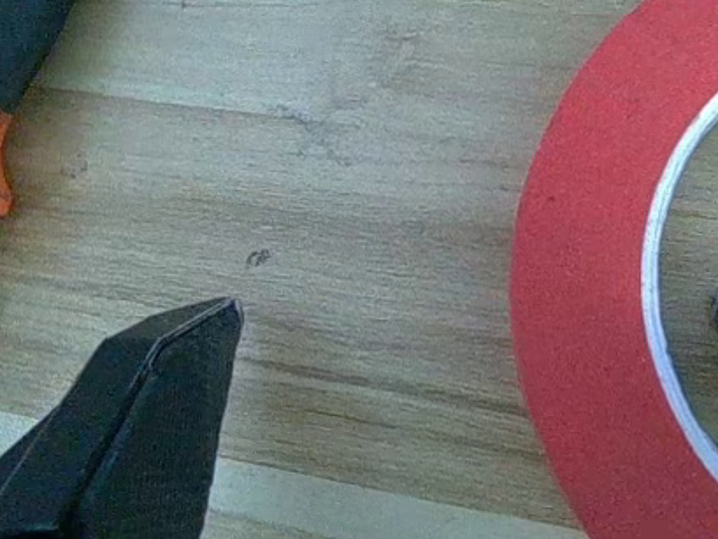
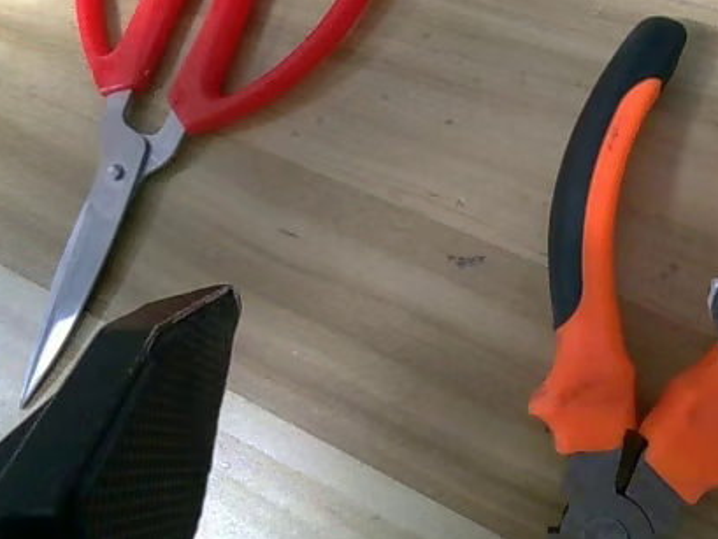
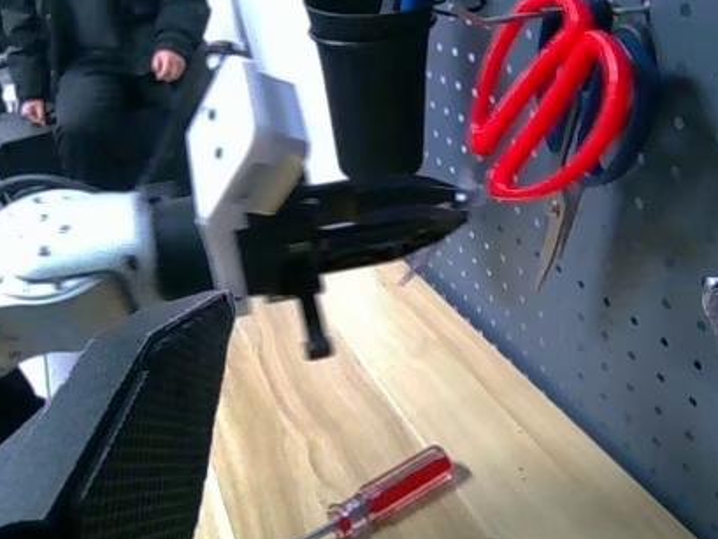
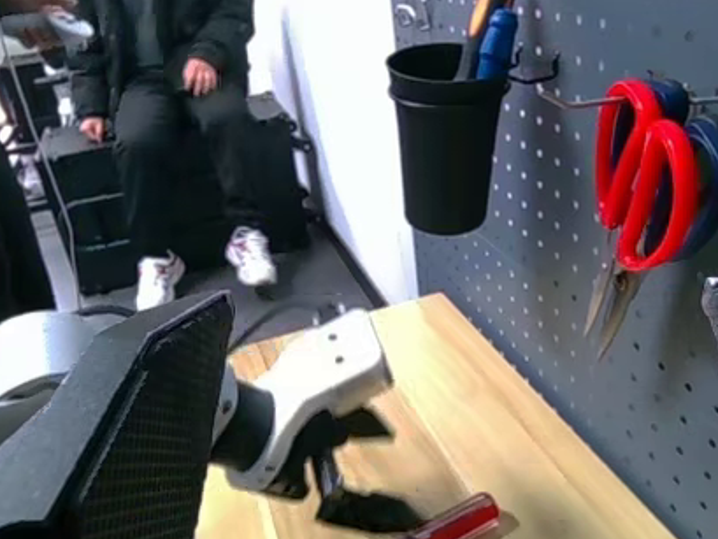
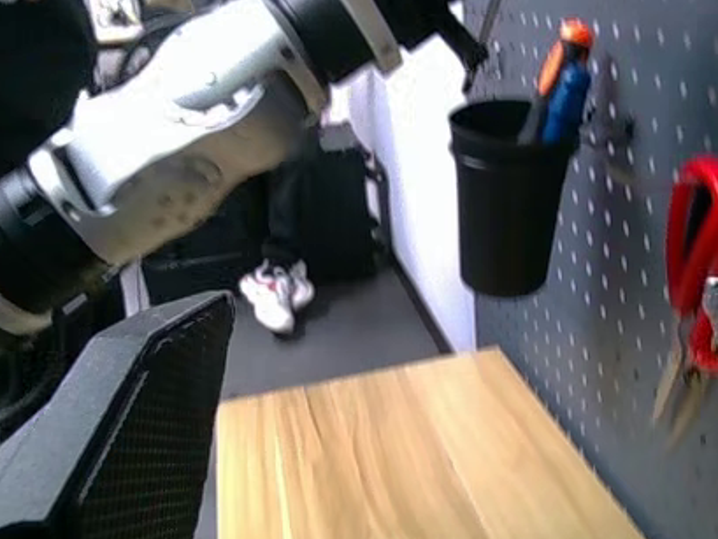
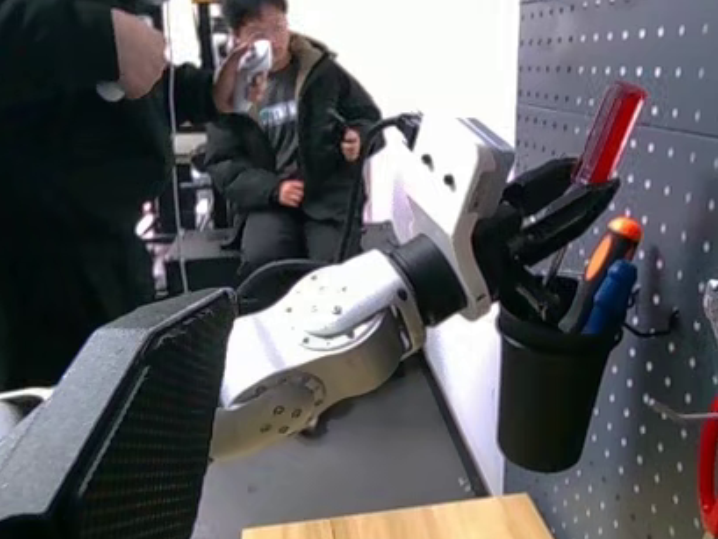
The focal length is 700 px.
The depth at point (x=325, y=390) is 34 cm.
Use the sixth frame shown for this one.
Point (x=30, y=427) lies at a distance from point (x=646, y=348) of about 46 cm.
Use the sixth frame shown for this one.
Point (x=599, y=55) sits 50 cm from the camera.
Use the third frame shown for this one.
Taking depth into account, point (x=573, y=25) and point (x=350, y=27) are 17 cm apart.
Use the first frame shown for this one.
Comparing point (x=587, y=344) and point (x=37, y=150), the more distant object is point (x=37, y=150).
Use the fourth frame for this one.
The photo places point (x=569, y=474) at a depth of 49 cm.
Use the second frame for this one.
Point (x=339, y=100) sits 18 cm from the camera.
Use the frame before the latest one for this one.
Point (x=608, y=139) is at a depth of 44 cm.
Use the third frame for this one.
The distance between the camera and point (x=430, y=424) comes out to 51 cm.
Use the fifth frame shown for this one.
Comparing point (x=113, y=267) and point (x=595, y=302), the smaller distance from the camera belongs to point (x=113, y=267).
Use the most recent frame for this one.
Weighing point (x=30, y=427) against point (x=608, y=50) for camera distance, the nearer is point (x=30, y=427).
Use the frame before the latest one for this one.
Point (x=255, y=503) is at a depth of 57 cm.
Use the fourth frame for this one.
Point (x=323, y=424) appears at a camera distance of 40 cm.
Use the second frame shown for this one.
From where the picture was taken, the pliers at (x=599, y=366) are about 13 cm away.
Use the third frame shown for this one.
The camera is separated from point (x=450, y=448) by 48 cm.
